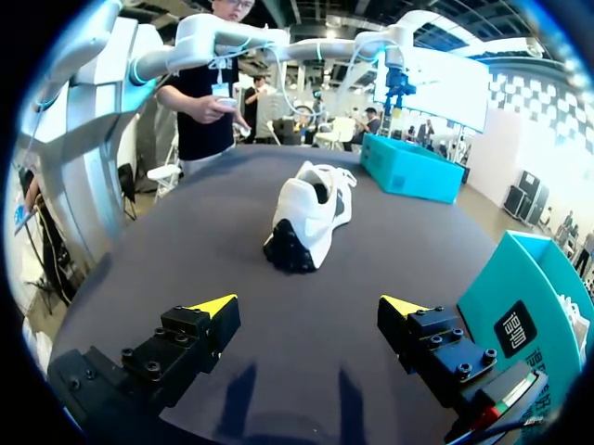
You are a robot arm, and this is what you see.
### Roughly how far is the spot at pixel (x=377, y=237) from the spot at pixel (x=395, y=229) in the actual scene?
Best guess: 6.5cm.

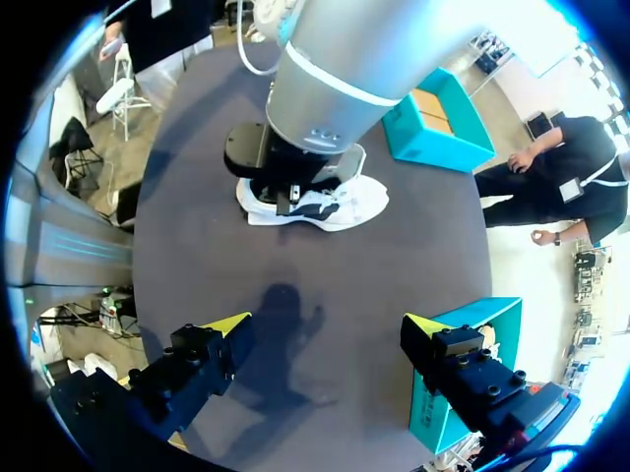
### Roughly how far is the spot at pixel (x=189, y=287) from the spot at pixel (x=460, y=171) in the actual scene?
Best guess: 79.3cm.

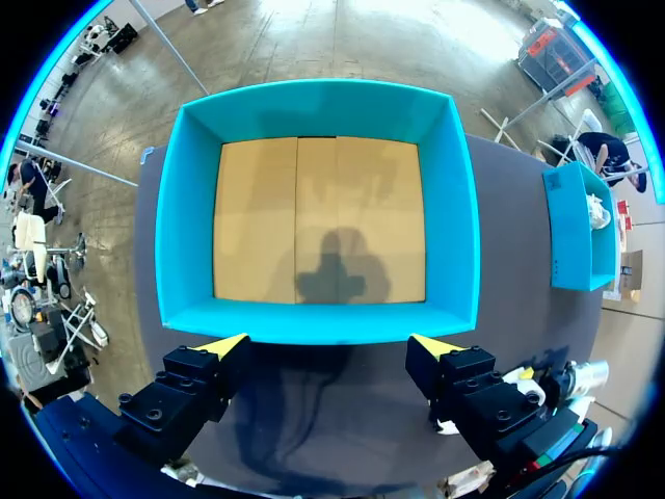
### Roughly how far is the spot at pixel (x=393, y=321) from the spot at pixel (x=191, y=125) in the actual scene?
Best guess: 38.7cm.

